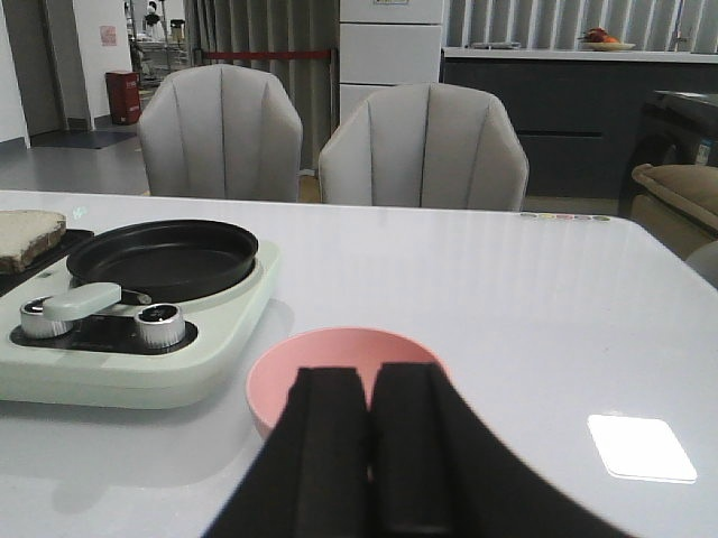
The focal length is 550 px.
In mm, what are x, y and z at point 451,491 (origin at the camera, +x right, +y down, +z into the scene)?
(14, 33, 79)

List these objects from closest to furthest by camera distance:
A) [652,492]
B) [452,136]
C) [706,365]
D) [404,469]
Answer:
[404,469]
[652,492]
[706,365]
[452,136]

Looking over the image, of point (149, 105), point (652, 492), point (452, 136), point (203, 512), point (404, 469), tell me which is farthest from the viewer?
point (149, 105)

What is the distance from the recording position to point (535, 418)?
0.416 meters

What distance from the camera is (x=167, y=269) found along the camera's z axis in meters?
0.518

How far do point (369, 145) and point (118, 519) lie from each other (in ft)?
3.561

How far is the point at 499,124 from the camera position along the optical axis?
1231mm

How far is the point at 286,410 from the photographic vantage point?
0.096 m

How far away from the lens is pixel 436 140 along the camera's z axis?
131.2 cm

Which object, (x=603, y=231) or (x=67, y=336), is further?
(x=603, y=231)

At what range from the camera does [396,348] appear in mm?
406

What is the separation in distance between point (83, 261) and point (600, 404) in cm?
45.2

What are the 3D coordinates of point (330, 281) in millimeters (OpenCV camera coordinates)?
(-29, 30, 631)

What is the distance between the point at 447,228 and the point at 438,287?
210 millimetres

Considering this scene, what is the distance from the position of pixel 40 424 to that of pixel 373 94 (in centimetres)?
109.4

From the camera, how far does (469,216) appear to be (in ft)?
2.853

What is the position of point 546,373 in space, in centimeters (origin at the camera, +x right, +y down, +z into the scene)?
(16.2, 10.0, 47.2)

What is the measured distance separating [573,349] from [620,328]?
0.072m

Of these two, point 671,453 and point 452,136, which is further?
point 452,136

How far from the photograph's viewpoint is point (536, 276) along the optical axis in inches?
26.07

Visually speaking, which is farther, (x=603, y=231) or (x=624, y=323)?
(x=603, y=231)

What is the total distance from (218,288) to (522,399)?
0.854ft

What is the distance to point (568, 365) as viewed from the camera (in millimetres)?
484
